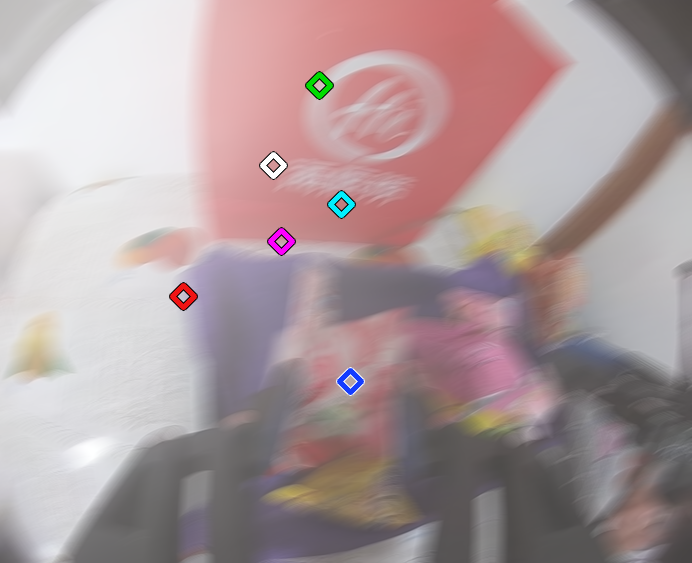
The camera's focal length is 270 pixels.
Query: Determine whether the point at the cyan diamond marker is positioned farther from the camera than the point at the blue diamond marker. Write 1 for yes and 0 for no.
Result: 1
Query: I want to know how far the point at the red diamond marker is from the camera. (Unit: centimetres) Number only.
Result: 19.4
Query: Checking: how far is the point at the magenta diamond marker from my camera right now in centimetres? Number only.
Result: 24.9
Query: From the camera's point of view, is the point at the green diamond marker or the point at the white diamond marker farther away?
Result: point at the white diamond marker
